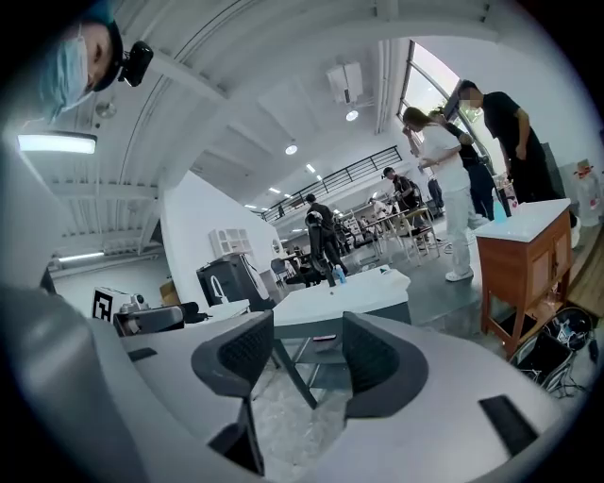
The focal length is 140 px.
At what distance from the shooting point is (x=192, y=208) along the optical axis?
105.28 inches

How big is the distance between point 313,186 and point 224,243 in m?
5.686

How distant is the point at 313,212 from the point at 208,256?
2431 mm

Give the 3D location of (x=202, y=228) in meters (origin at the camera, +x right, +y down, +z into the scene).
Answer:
(-2.279, -0.333, 2.759)

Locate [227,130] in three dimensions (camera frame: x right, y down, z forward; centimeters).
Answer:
(-303.7, -446.8, 433.2)

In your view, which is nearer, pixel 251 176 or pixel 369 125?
pixel 369 125

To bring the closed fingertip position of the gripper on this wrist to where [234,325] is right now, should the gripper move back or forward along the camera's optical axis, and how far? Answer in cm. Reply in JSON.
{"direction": "back", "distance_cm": 4.0}

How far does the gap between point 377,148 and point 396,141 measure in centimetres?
99.5

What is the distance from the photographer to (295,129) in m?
5.380

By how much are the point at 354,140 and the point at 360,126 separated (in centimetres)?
70.8

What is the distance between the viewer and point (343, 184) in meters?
6.319

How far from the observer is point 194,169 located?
201.85 inches

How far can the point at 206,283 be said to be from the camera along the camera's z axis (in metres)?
1.748

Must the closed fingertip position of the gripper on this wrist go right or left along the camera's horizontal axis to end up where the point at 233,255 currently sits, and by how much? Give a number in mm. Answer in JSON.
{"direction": "left", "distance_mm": 969}

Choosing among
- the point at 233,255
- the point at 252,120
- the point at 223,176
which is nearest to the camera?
the point at 233,255

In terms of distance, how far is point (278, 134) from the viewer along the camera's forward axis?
5.426 meters

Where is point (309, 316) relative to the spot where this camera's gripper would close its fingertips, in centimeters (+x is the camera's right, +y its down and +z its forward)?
(2.5, 25.6, 45.8)

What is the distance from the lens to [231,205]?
3.888 metres

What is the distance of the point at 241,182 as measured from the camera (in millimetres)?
7197

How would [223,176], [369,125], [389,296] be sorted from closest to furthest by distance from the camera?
[389,296]
[369,125]
[223,176]

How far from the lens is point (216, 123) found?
112.3 cm

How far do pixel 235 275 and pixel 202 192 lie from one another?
277.5 centimetres

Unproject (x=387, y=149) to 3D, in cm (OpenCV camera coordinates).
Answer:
(381.3, -436.3, 533.2)

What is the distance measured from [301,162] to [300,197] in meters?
1.866

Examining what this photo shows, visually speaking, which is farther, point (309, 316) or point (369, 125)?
point (369, 125)

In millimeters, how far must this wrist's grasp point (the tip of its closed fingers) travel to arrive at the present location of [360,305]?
466

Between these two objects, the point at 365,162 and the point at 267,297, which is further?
the point at 365,162
